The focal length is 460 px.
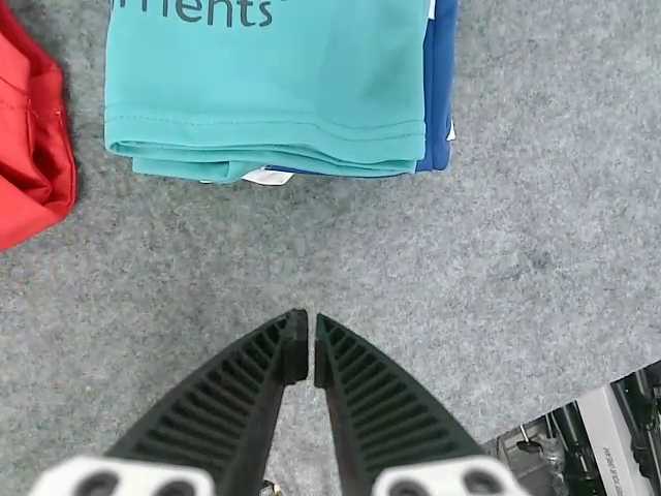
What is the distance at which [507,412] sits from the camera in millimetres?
313

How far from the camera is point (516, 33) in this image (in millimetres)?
283

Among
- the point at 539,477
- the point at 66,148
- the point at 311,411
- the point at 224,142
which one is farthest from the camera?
the point at 539,477

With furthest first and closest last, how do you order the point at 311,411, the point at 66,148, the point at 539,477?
the point at 539,477, the point at 311,411, the point at 66,148

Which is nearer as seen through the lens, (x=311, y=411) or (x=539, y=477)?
(x=311, y=411)

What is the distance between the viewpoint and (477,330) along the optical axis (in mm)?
303

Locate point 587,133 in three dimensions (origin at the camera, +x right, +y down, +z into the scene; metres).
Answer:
(0.158, -0.073, 0.299)

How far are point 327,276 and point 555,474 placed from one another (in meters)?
1.206

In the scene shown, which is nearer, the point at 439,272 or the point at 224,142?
the point at 224,142

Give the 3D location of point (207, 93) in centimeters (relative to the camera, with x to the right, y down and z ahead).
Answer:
(-6.0, -6.9, 20.8)

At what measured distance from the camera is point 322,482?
0.968 feet

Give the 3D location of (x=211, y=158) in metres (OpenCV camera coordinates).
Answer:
(-0.058, -0.040, 0.209)

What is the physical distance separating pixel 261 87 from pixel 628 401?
1.134 m

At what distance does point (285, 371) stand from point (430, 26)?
180 mm

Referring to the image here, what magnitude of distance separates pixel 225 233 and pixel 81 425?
0.136 m

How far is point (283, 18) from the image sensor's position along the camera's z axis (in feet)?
0.714

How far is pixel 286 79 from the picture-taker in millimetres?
213

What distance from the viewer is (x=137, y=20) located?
20.6 cm

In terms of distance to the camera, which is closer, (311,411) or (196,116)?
(196,116)

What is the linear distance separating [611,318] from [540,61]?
17.7 centimetres

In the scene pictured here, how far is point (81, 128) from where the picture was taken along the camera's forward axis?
247mm

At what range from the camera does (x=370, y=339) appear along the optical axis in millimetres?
290

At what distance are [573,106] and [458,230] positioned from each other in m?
0.107
